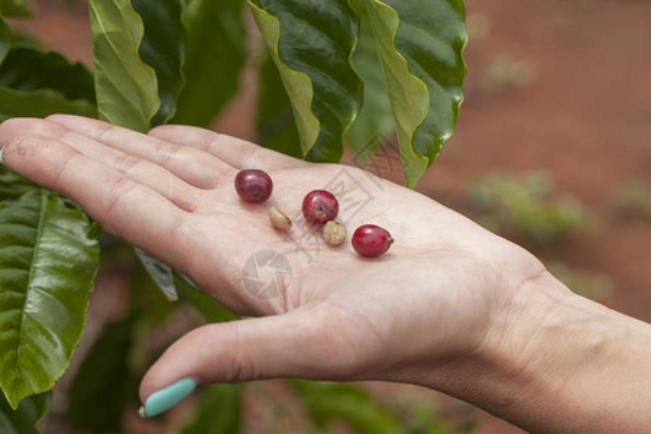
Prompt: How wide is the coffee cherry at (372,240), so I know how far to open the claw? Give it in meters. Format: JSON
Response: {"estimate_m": 0.011}

